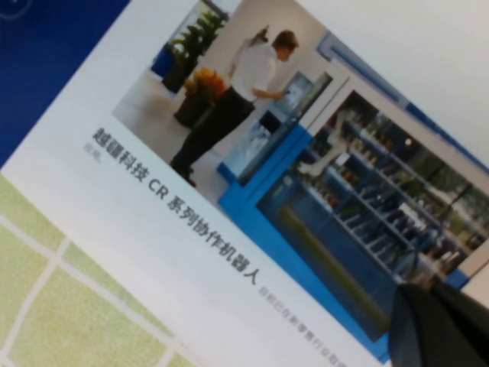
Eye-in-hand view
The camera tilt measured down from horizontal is 78°.
